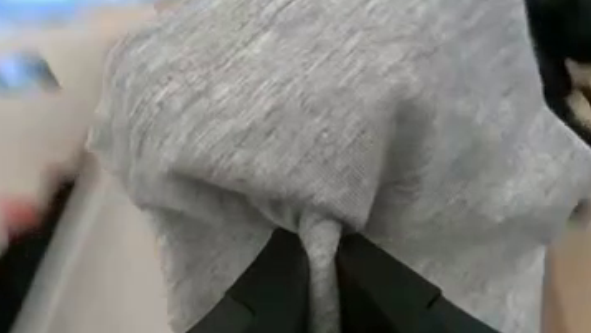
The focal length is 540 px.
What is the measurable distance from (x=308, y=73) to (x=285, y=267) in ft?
0.124

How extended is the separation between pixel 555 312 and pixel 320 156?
39.7 centimetres

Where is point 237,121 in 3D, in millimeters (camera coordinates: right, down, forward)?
(-11, -8, 97)

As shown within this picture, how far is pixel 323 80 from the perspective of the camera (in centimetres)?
10.1

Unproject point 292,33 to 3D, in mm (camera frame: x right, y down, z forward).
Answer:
(-1, -26, 105)

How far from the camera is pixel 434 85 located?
110 millimetres

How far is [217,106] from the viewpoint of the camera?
99 millimetres

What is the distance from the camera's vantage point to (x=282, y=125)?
98 millimetres

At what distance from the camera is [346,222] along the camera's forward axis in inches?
4.00

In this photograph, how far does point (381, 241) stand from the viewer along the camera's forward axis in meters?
0.116

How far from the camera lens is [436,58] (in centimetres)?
11.1

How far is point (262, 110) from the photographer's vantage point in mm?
98

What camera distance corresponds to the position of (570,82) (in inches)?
15.35

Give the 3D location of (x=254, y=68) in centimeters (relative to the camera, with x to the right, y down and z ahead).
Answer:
(-0.8, -1.9, 10.1)
